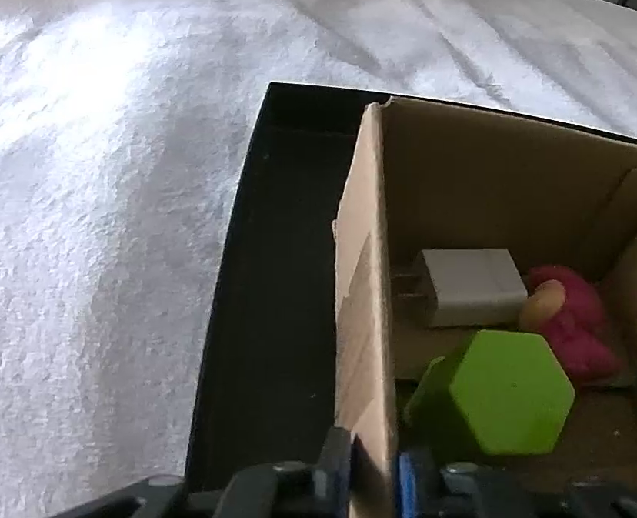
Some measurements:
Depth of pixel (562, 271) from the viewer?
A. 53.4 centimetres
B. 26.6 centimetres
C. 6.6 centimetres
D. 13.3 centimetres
B
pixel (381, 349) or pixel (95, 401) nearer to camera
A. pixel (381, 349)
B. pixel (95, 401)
A
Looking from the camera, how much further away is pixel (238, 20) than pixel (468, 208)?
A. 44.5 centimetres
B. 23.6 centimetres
B
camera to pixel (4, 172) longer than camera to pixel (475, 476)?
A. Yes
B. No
A
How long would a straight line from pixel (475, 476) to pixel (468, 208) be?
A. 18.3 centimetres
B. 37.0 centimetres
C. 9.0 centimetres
A
